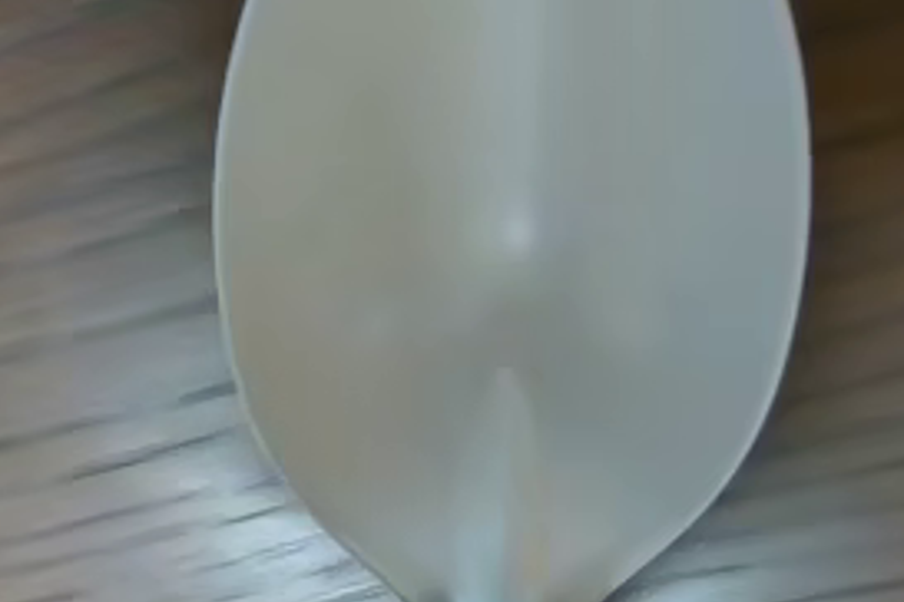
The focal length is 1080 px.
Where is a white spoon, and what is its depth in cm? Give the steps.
Location: (514, 157)
Edges: (226, 327), (789, 327)
Apparent size = 789 − 226 = 563 px
Physical size ≈ 4.1 cm
Depth = focal length × physical size ÷ apparent size = 1080 × 4.1 ÷ 563 = 7.9 cm
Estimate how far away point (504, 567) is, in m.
0.085
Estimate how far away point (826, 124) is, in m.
0.073
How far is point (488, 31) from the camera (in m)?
0.070
